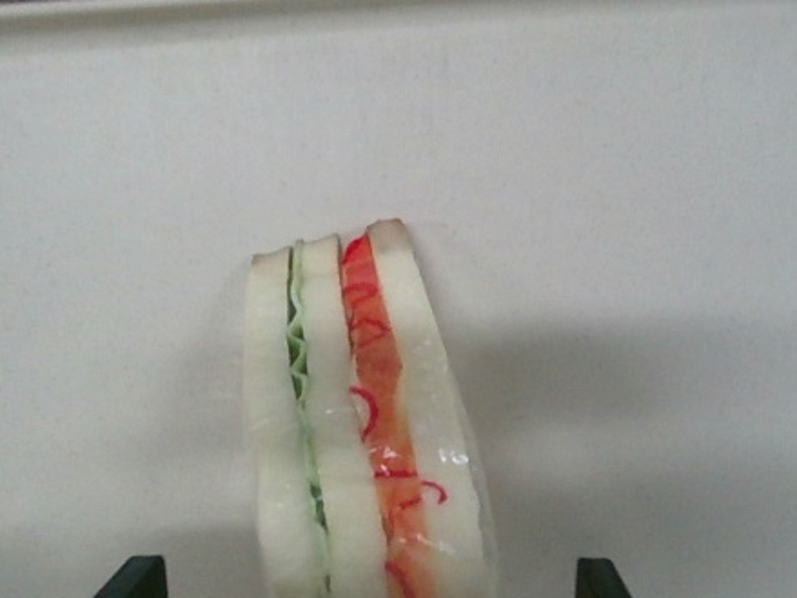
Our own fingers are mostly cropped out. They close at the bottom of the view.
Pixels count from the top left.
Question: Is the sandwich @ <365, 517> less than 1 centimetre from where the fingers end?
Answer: no

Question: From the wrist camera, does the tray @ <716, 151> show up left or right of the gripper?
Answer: Right!

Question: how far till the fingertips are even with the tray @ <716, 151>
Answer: Around 7.2 centimetres forward.

